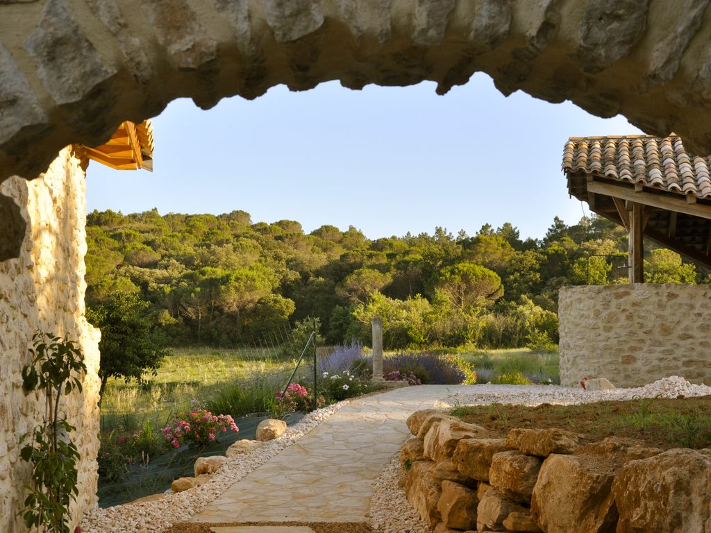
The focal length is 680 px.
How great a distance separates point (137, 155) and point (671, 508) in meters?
4.98

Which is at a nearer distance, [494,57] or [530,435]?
[494,57]

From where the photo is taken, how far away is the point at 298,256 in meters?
27.6

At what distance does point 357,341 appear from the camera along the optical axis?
18.8m

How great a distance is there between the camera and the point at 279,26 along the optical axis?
1806mm

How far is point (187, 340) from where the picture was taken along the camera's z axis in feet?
73.5

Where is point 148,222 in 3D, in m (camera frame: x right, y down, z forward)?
(-9.01, -1.92, 29.48)

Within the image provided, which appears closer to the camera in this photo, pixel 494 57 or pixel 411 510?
pixel 494 57

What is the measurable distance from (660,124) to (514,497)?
2084 mm

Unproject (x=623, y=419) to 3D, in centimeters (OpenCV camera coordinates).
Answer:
(166, 95, 420)

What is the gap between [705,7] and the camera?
1.78 metres

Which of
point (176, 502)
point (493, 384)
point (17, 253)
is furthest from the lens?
point (493, 384)

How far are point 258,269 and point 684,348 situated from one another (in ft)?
56.7

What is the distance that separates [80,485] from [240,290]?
1821 cm

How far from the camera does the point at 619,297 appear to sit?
995 centimetres

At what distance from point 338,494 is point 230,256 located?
21391mm

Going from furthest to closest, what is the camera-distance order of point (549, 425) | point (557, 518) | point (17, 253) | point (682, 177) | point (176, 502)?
point (682, 177)
point (176, 502)
point (549, 425)
point (557, 518)
point (17, 253)

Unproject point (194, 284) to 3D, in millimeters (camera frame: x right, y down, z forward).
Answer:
(-5504, 630, 23234)

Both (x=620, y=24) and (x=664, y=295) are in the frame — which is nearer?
(x=620, y=24)

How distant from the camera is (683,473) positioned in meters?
2.09

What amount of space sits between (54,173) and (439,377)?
976 cm

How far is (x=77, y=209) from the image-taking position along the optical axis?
17.2ft

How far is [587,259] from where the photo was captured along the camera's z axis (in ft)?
75.3
